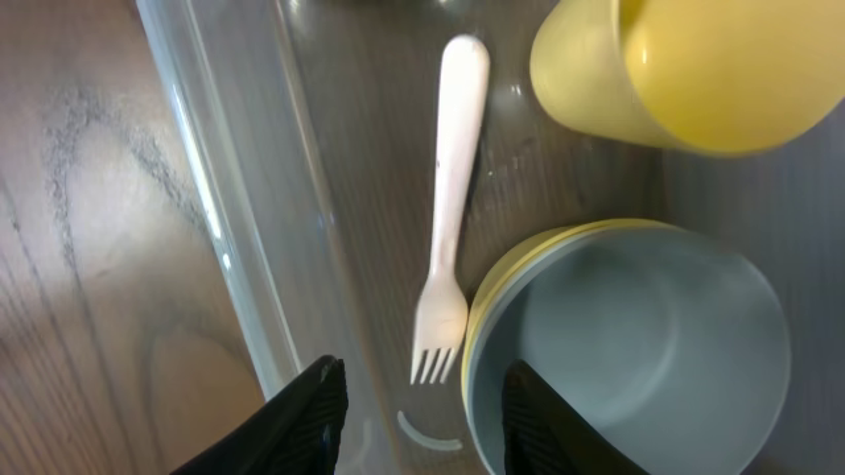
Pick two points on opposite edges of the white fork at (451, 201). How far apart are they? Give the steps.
True size ≈ 15.9 cm
Edge pixels: (436, 378), (467, 35)
Size in pixels = √((467 - 436)² + (378 - 35)²) = 344 px
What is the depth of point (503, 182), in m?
0.200
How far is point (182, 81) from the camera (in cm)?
18.0
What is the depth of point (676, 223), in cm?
21.5
